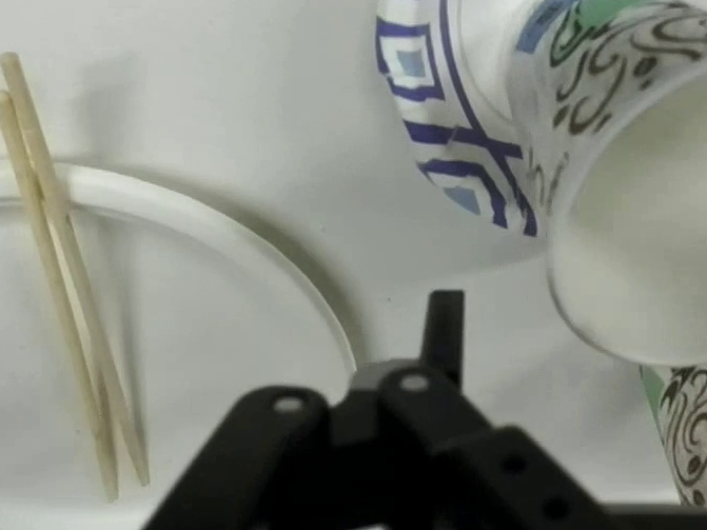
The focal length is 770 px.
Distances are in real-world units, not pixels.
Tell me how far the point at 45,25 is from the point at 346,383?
0.173 meters

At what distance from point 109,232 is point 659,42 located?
209 millimetres

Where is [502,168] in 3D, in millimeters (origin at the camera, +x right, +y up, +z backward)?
(51, 34, -263)

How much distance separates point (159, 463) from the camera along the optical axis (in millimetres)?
375

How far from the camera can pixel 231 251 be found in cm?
29.0

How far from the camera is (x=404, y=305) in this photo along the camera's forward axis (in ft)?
1.077

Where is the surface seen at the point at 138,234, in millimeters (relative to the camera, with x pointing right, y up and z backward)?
(-78, 11, -299)

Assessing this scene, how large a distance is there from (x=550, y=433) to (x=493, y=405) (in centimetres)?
4.0

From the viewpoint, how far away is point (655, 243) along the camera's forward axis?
0.181m

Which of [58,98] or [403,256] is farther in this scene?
[403,256]

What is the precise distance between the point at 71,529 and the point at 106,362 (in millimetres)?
113

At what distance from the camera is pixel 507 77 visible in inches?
10.28

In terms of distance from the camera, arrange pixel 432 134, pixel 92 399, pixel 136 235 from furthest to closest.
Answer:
pixel 92 399
pixel 136 235
pixel 432 134

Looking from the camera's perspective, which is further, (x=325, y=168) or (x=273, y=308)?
(x=273, y=308)

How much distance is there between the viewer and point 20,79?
234 millimetres

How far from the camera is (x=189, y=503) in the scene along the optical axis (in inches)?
3.85

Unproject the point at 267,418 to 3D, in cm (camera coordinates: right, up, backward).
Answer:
(-1.2, -2.2, -11.3)

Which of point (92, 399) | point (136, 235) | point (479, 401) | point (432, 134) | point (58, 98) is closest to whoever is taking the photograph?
point (432, 134)

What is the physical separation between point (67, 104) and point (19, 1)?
0.113 ft

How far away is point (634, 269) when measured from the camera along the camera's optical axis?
0.180m

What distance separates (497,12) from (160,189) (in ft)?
0.424

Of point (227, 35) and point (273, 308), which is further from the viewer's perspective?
point (273, 308)

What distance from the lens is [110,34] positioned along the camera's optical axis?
256 millimetres
